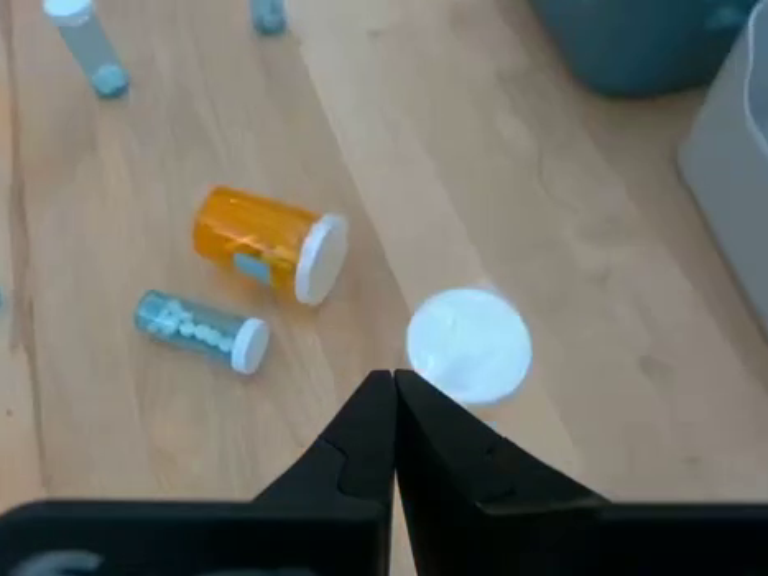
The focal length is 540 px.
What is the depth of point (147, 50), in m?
0.363
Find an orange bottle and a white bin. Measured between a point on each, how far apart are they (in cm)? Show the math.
Orange bottle: pixel (275, 241), depth ≈ 24.6 cm
White bin: pixel (760, 157), depth ≈ 23.5 cm
Gap across the image ≈ 22.0 cm
Depth gap = 24.6 - 23.5 = 1.1 cm
Distance = √(gap across the image² + depth gap²) = √(22.0² + 1.1²) = 22.0 cm
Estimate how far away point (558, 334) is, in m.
0.262
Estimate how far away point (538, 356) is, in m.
0.257
